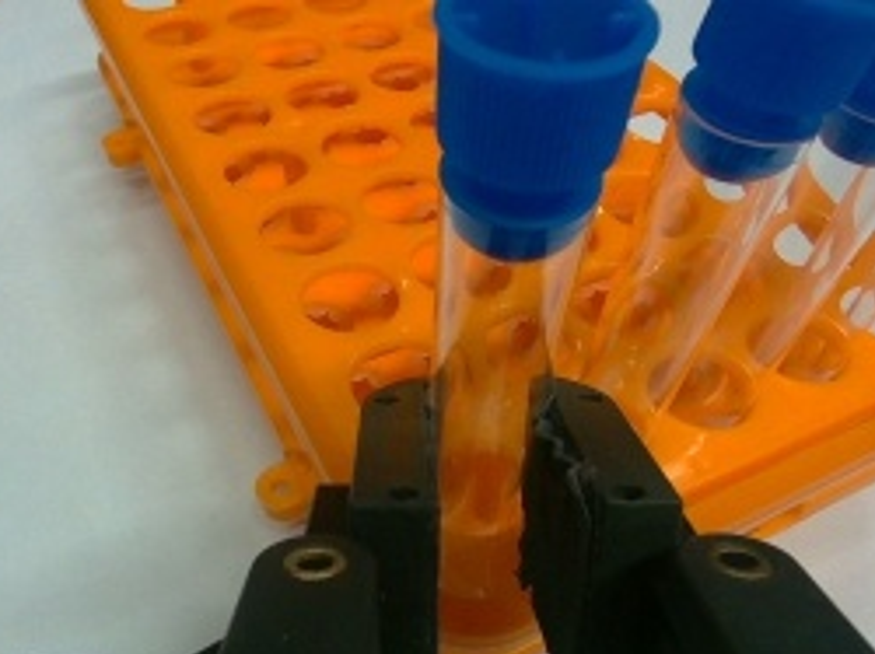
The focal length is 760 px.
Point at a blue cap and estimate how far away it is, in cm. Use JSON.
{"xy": [540, 61], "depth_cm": 5.1}
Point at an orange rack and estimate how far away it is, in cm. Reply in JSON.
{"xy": [271, 92], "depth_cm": 18.4}
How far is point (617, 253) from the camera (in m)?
0.152
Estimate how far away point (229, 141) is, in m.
0.171
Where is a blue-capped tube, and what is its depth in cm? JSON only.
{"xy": [782, 54], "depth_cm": 6.6}
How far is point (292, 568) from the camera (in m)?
0.071
